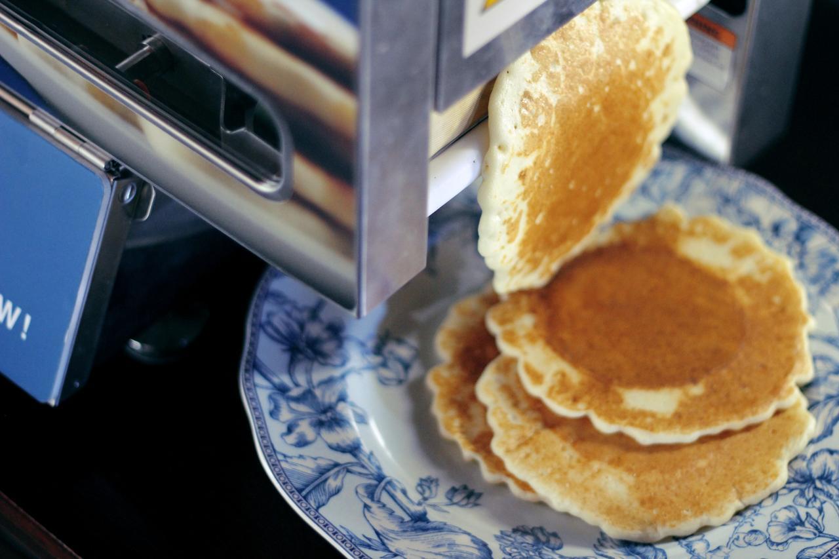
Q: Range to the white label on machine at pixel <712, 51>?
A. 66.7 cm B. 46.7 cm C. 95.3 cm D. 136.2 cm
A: A
